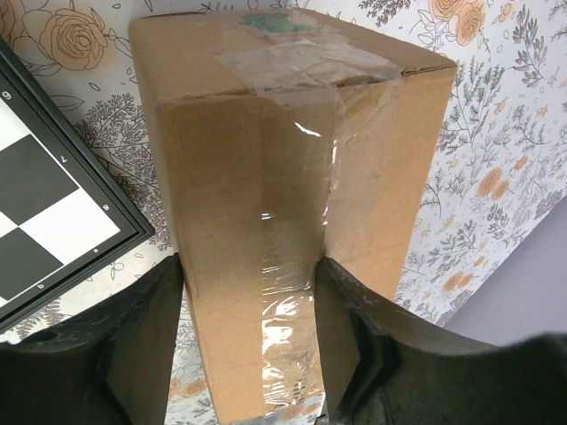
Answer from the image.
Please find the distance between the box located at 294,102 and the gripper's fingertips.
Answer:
7.0 centimetres
